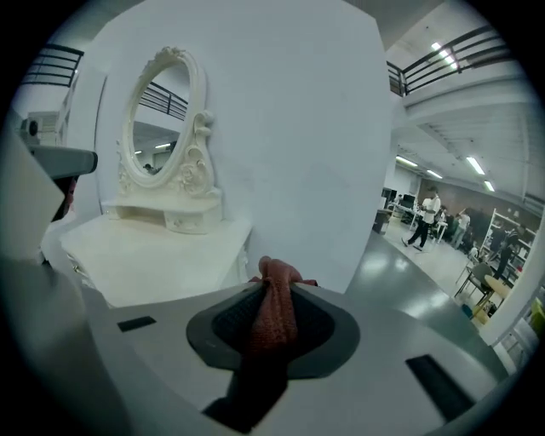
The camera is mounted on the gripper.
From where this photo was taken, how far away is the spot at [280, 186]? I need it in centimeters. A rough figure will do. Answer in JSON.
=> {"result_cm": 48}
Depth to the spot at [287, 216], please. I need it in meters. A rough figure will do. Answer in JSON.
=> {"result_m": 0.51}
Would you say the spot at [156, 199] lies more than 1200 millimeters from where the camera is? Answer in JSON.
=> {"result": false}
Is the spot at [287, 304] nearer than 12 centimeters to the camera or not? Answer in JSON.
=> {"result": true}
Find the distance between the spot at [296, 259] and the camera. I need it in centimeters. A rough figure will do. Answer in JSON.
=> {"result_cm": 57}
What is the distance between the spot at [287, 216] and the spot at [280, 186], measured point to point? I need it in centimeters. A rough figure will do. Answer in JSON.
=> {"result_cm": 12}
